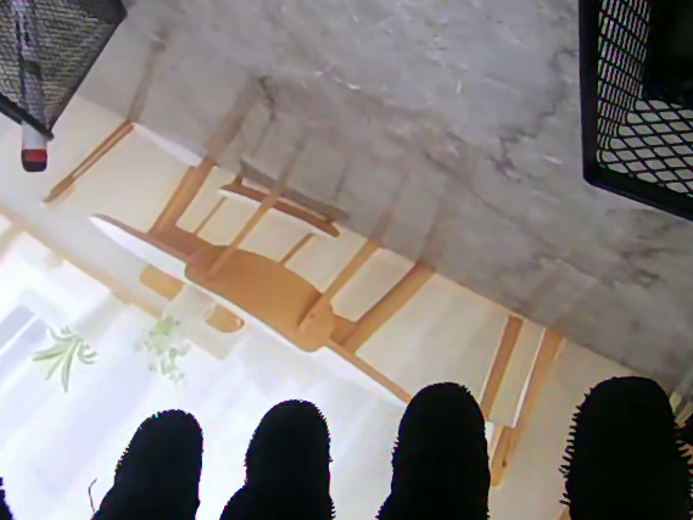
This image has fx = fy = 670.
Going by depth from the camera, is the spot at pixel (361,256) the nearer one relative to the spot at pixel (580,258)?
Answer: No
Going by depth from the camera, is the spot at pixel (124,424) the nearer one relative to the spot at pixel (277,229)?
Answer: Yes
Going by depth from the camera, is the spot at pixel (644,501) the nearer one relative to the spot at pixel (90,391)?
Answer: Yes
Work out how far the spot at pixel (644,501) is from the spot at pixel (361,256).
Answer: 20.3 inches
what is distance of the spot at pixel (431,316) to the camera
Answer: 22.6 inches
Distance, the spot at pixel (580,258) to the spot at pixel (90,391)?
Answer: 17.0 inches
